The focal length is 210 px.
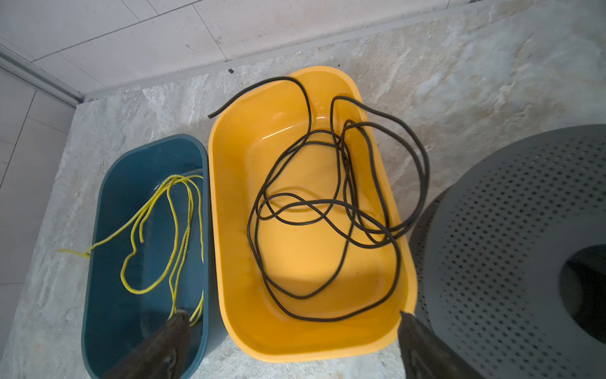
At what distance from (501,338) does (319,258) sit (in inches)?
5.73

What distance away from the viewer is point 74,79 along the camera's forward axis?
0.451 metres

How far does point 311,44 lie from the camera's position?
0.315 metres

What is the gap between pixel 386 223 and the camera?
0.170m

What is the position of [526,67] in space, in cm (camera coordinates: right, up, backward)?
(24.0, 13.1, -21.8)

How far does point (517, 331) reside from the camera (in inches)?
5.08

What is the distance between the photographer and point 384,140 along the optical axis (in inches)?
9.66

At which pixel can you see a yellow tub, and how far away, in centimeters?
(311, 347), 16.9 centimeters

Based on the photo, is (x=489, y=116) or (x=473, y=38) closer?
(x=489, y=116)

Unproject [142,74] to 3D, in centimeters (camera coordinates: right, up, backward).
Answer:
(-29.7, 24.1, -42.4)

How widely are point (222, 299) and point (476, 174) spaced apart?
222 mm

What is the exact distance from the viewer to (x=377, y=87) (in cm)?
26.2

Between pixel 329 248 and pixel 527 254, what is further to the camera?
pixel 329 248

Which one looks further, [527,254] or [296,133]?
[296,133]

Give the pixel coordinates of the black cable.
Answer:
(346, 164)

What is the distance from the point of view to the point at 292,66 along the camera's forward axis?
0.309 m

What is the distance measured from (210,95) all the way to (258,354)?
1.127 feet

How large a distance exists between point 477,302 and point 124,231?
378 millimetres

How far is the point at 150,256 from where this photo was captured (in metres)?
0.304
